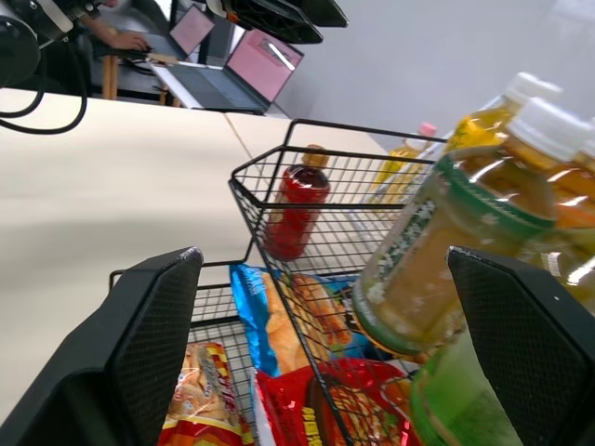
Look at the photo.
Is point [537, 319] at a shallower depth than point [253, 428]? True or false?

True

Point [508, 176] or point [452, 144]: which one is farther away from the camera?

Point [452, 144]

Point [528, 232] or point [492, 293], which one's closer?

Point [492, 293]

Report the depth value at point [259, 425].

25.0 centimetres

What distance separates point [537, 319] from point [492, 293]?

1.6 centimetres

